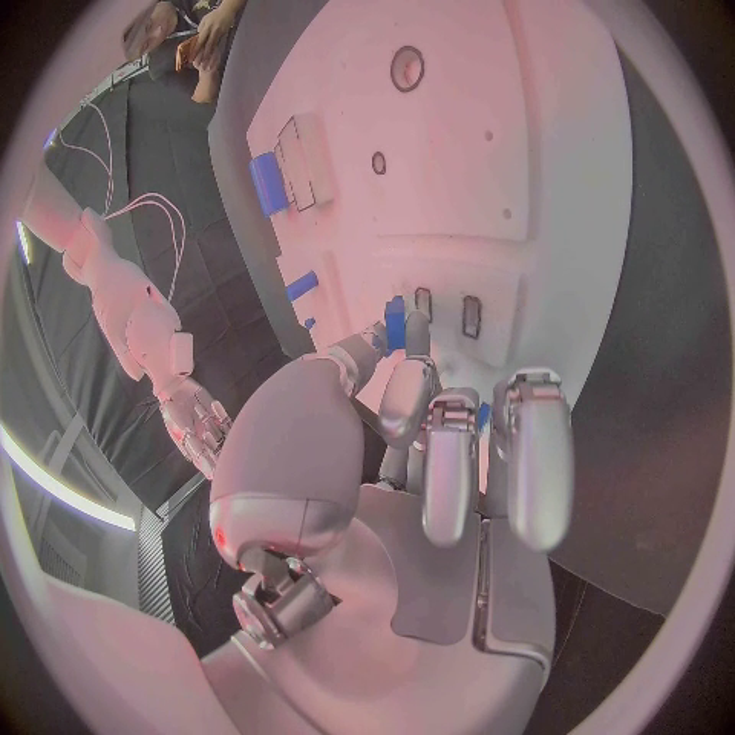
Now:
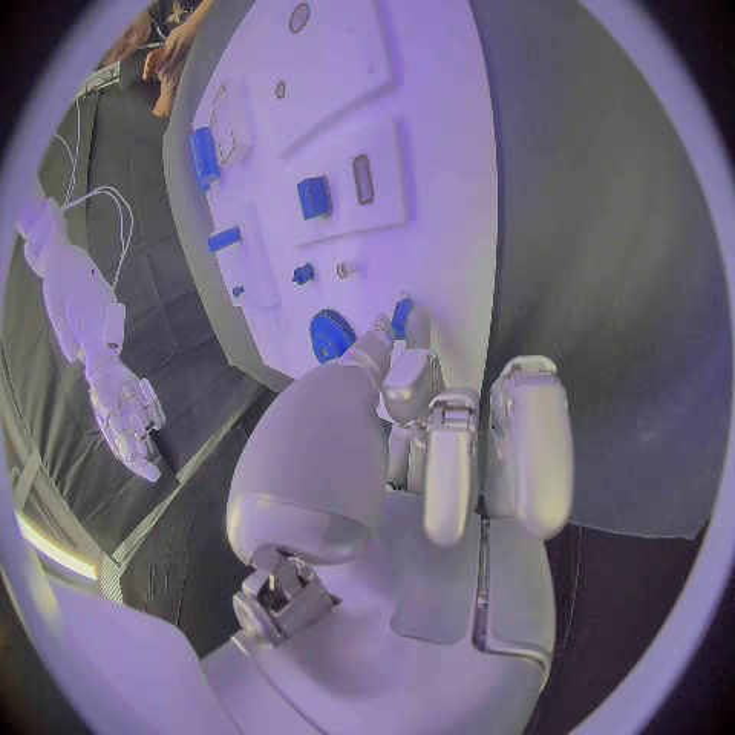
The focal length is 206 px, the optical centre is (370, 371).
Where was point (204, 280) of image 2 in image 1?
[262, 280]
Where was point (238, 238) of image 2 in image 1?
[314, 284]
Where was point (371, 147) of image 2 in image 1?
[488, 294]
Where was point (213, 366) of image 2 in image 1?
[263, 343]
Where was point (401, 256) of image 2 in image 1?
[492, 383]
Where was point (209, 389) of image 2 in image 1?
[258, 364]
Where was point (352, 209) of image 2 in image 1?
[456, 333]
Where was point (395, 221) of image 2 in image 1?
[495, 366]
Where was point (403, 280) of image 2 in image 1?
[488, 398]
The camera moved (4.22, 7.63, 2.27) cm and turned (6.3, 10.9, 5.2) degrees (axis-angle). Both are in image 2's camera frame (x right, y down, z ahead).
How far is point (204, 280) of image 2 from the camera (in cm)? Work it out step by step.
In image 1: (262, 280)
Lens distortion: too large to triangulate
Estimated depth ≈ 41.7 cm
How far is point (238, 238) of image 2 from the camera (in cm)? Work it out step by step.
In image 1: (314, 284)
Lens distortion: too large to triangulate
Estimated depth ≈ 19.3 cm
